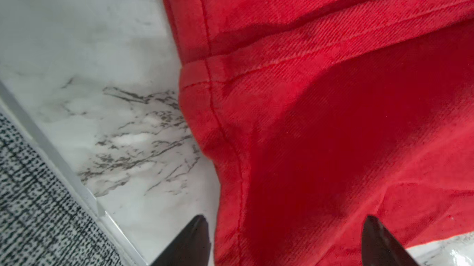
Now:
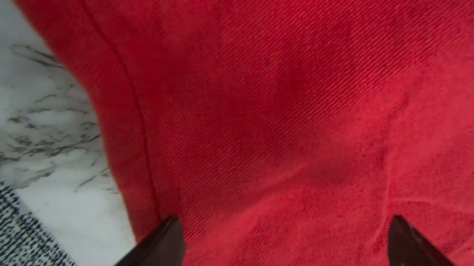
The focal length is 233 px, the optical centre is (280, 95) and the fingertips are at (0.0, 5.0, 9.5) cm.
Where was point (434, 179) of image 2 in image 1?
[419, 165]
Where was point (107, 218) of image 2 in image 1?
[168, 215]
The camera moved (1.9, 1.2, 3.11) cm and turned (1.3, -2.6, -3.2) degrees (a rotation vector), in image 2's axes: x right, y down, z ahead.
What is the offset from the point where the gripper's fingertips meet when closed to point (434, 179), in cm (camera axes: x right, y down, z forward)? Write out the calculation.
Same point in image 1: (419, 165)
Lens distortion: small
Corrected for the turn = (419, 165) rotated by (-1.3, 2.6, 3.2) degrees = (430, 181)
Disparity in x = 430 - 434 = -4 px, too small to triangulate
Depth: about 11.6 cm
Right of the camera: about 7.6 cm
Down from the camera: about 4.0 cm
Offset = (right, down, depth) - fingertips = (7.6, 4.0, 11.6) - (0.0, 5.0, 9.5) = (7.6, -1.0, 2.1) cm
Between the fingers? no
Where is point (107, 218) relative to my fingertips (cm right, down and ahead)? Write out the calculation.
Same point in image 1: (168, 215)
Lens distortion: small
Corrected for the turn = (168, 215) rotated by (-1.3, 2.6, 3.2) degrees = (173, 213)
Disparity in x = 173 - 107 = 66 px
Pixels from centre = 173 - 280 = -107 px
Depth = (focal length * move right - pixels from centre * move ahead) / disparity = (233 * 1.9 - (-107) * 3.11) / 66 = (442.7 - (-332.77)) / 66 = 775.47 / 66 = 11.7 cm
Right of the camera: about -8.7 cm
Down from the camera: about 5.8 cm
Offset = (right, down, depth) - fingertips = (-8.7, 5.8, 11.7) - (0.0, 5.0, 9.5) = (-8.7, 0.8, 2.2) cm
Between the fingers? no
